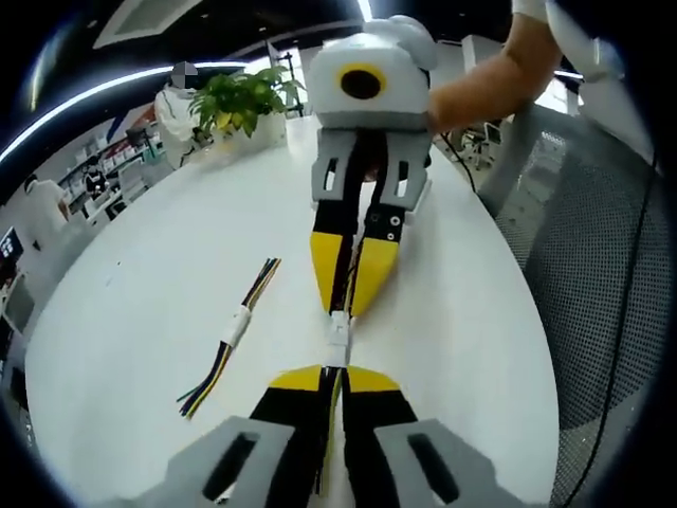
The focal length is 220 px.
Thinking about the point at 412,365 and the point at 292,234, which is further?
the point at 292,234

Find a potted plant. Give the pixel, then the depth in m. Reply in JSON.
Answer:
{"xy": [238, 100], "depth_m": 0.485}

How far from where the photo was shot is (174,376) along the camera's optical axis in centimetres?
12.8

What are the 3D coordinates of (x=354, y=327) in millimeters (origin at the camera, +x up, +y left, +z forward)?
(-45, -13, 151)

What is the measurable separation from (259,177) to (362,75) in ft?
1.254

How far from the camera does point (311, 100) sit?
0.386ft

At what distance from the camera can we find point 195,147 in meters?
1.073

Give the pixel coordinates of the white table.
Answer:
(136,287)

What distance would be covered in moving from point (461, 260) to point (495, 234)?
0.073m

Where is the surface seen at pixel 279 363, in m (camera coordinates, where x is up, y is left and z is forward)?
(-0.068, 0.038, 0.136)

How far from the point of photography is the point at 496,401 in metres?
0.091

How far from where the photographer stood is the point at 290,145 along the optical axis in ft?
2.067

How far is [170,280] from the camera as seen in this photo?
8.50 inches

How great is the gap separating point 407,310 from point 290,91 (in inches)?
30.47

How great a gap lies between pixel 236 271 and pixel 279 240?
0.059 metres

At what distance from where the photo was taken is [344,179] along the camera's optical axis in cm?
14.2

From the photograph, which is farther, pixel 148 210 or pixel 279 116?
pixel 279 116

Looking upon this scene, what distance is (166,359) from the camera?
13.9 centimetres

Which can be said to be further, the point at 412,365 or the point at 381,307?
the point at 381,307
